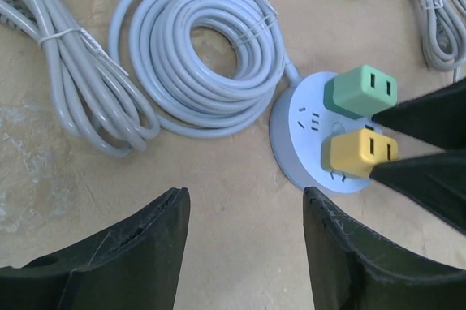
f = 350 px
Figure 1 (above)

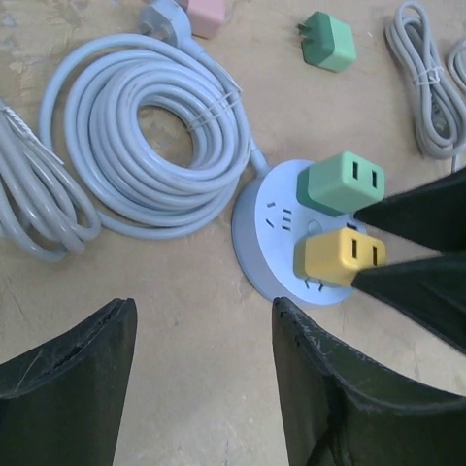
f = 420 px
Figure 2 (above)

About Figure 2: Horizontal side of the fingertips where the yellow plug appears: right
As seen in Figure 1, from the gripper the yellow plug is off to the right.
